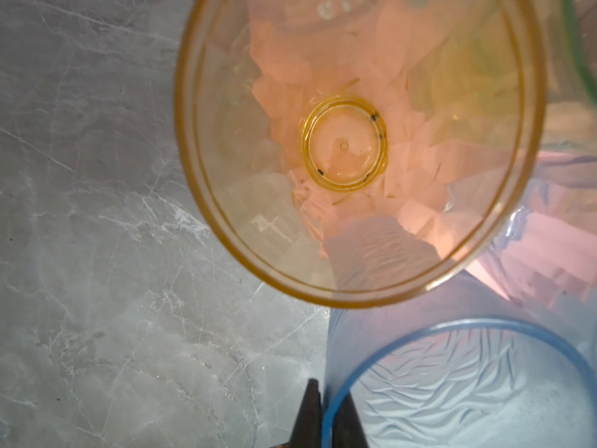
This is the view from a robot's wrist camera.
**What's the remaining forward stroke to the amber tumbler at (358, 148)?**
14.0 cm along the approach axis.

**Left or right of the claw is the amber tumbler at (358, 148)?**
From what I can see, right.

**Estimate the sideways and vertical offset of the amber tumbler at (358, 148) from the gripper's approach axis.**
It's 2.1 cm to the right and 5.4 cm up.

